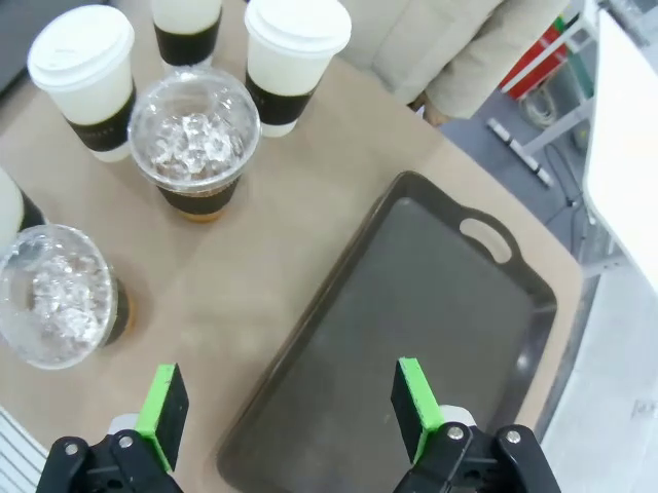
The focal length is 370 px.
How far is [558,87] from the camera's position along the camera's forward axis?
2.14 meters

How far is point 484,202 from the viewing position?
473 mm

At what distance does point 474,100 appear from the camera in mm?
505

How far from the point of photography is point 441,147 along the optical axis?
18.64 inches

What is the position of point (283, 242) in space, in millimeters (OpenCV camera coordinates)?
(-48, -13, 385)

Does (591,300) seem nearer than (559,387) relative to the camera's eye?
No

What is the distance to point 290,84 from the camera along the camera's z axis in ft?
1.01

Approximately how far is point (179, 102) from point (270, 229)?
7.41 inches

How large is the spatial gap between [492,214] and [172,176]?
41.1cm

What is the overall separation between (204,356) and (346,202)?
0.23m

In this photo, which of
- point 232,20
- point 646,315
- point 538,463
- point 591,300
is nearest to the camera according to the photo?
point 538,463

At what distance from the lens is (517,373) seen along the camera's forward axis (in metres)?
0.42

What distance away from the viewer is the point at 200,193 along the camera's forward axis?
0.858 feet

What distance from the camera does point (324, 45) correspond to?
262mm

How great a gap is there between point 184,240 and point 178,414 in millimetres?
273

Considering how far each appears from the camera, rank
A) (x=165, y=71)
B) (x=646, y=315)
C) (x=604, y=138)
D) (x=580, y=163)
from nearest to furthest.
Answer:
(x=165, y=71)
(x=604, y=138)
(x=646, y=315)
(x=580, y=163)

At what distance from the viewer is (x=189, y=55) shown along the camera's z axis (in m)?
0.35

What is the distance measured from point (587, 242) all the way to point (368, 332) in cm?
213.8

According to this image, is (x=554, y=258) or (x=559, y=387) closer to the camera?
(x=554, y=258)

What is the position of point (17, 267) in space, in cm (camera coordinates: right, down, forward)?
(-17.1, 0.7, 15.3)

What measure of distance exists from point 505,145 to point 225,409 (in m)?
2.00

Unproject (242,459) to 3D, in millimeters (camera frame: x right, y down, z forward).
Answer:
(-84, 197, 316)
